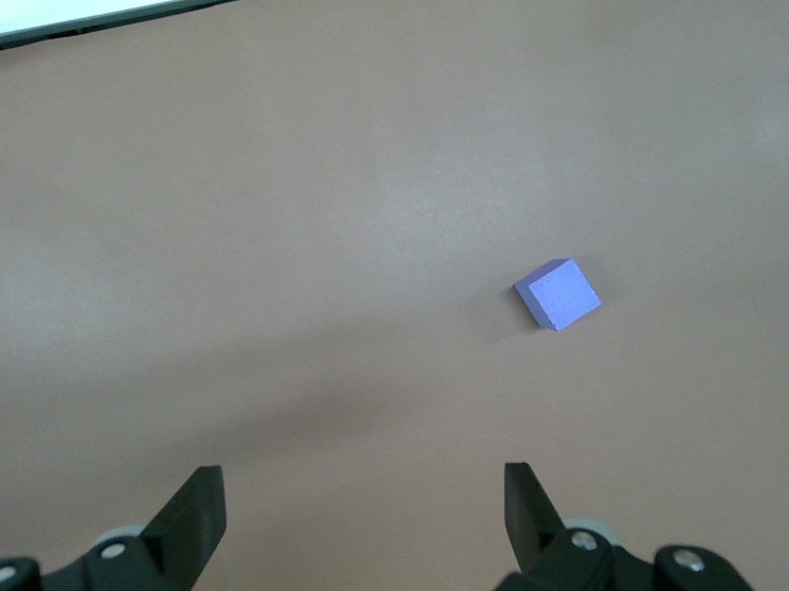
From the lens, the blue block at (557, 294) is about 52 centimetres away.
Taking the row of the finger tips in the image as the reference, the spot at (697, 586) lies below it.
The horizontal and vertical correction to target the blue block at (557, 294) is 19 centimetres to the right and 2 centimetres up.
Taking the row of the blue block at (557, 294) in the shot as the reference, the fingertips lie below it.
